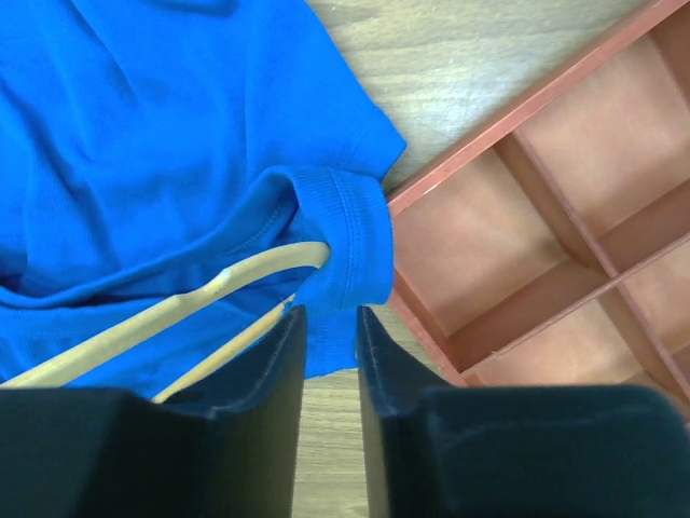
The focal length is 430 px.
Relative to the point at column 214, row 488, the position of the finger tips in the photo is higher.
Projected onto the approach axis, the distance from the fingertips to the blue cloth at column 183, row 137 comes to 12 cm.
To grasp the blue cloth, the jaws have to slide left.
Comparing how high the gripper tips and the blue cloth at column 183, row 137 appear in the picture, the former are lower.
